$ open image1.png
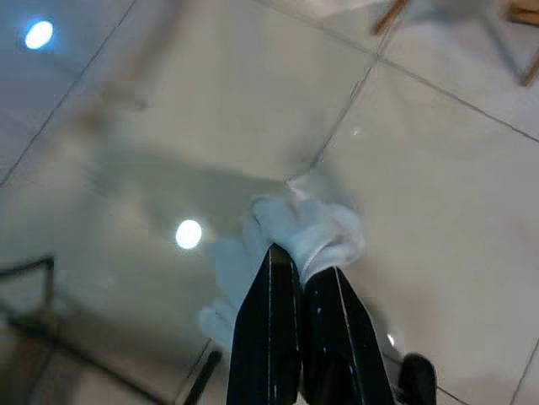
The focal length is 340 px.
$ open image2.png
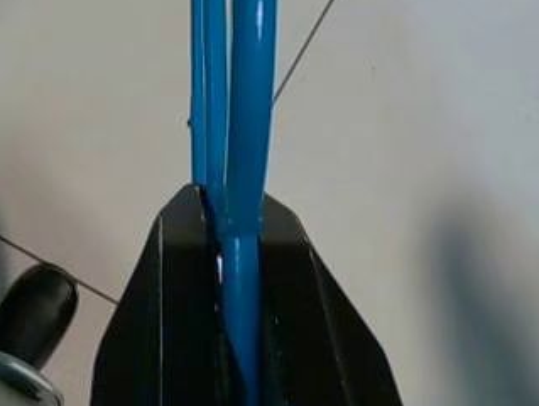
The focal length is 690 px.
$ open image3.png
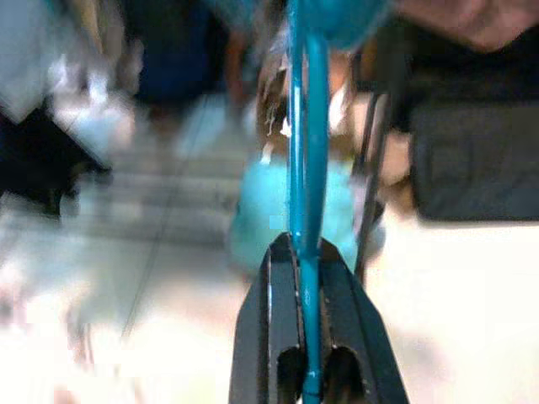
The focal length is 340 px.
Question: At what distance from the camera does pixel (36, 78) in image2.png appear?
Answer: Approximately 65.0 centimeters.

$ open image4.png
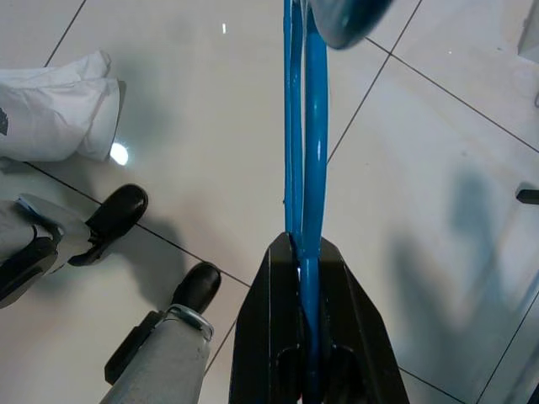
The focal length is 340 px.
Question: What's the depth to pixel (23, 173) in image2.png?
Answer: Looks like 65.6 centimeters.

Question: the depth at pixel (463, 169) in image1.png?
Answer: Approximately 80.8 centimeters.

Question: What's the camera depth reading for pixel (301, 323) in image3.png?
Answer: 6.9 centimeters.

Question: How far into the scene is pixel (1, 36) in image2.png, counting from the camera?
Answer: I'd say 63.6 centimeters.

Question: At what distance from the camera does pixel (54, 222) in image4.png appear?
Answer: It's roughly 40.9 centimeters from the lens.

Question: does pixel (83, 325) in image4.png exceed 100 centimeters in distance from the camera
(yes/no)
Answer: no

